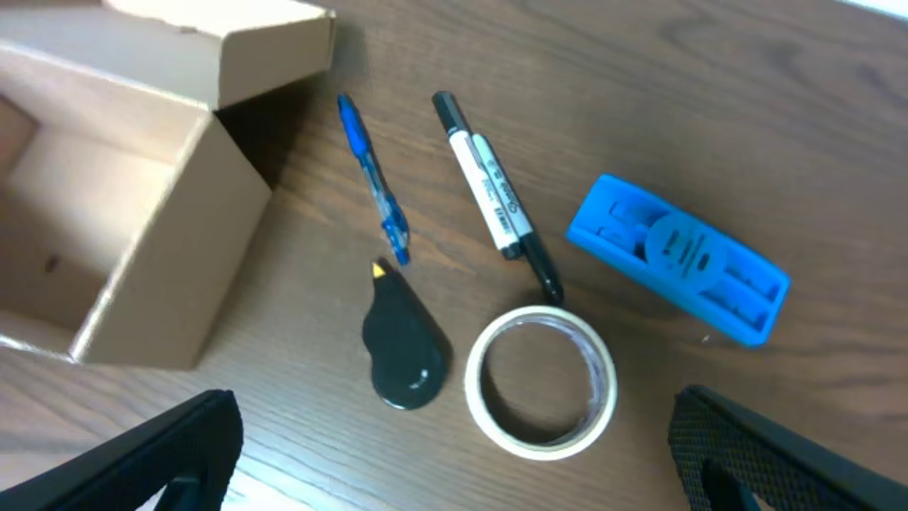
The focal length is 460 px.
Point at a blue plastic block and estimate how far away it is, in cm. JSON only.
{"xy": [641, 234], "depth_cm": 30.7}
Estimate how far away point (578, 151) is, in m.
0.349
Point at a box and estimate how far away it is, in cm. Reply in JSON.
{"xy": [134, 190], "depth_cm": 32.8}
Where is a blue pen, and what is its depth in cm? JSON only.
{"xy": [395, 227], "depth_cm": 31.7}
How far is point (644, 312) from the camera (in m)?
0.314
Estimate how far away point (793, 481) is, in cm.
6.1
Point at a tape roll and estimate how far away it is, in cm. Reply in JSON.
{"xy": [541, 314], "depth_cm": 28.9}
